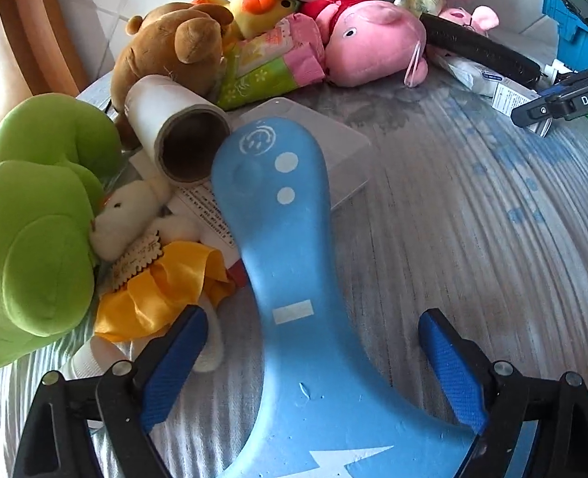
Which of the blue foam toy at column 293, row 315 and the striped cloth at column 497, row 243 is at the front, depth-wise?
The blue foam toy
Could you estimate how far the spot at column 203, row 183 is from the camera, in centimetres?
About 14.9 cm
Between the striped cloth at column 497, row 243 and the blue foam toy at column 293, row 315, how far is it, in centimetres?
About 12.1 cm
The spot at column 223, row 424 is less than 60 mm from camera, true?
No
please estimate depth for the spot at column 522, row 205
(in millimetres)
About 141 mm
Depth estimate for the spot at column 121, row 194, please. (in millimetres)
About 133 mm
